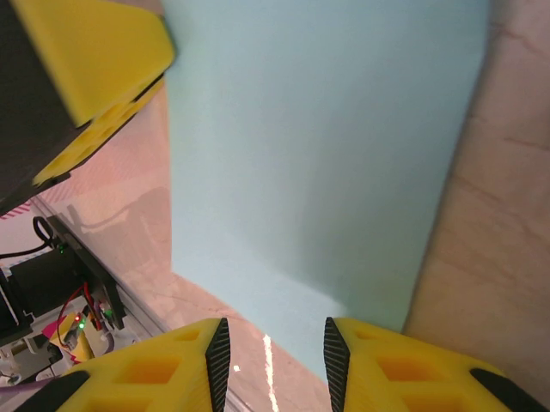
<question>Lining up with the paper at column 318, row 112 — what's the left/right and up/down move for the gripper, in inches? Return JSON. Count left and down as positive.</question>
<answer>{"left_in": -0.4, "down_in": -2.3}</answer>
<question>find the forward offset of the paper from the fingertips along the approach axis
Answer in inches. Return JSON.</question>
<answer>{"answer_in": 0.5}</answer>
